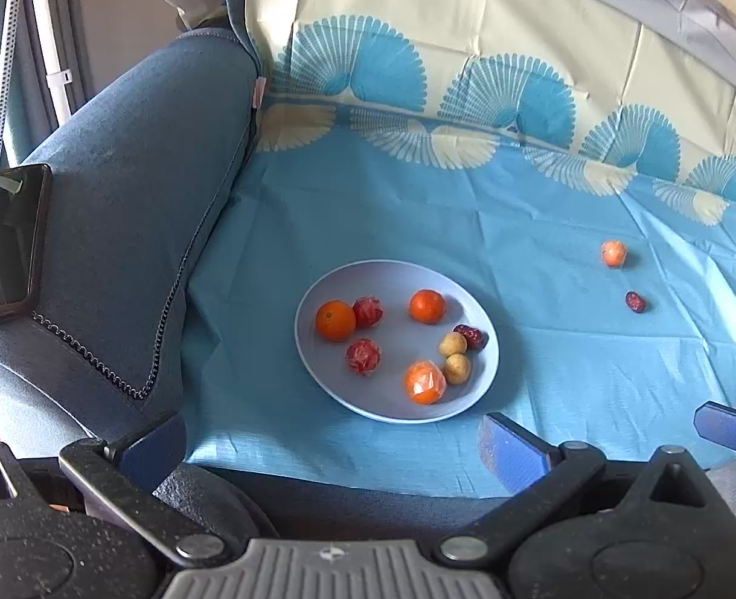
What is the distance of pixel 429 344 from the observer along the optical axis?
1.425 feet

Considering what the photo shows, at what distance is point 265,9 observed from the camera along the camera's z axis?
616 mm

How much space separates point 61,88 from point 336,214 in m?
0.590

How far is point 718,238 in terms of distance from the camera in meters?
0.695

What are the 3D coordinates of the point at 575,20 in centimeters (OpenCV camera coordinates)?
(37.6, -49.1, 62.2)

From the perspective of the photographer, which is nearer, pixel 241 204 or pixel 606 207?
pixel 241 204

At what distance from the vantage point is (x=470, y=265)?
0.540 metres

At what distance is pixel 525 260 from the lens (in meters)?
0.560

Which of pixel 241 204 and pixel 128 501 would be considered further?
pixel 241 204

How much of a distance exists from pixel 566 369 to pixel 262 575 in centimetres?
45.3

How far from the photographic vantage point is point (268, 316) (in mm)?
431

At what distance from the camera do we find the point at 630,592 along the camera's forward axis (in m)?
0.045

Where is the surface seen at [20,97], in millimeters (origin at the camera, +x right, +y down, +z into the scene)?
(-657, -395, 604)

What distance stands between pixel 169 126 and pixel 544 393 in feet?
1.569

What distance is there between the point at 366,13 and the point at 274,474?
676 millimetres

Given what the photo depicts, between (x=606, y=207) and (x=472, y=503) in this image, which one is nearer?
(x=472, y=503)

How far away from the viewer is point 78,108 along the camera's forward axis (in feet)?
2.673

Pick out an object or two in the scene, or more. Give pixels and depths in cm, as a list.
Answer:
- plate (391,278): 47.7 cm
- armrest (137,206): 34.1 cm
- dark red fruit (634,301): 51.9 cm
- blue cloth (409,206): 60.3 cm
- orange fruit (613,252): 56.6 cm
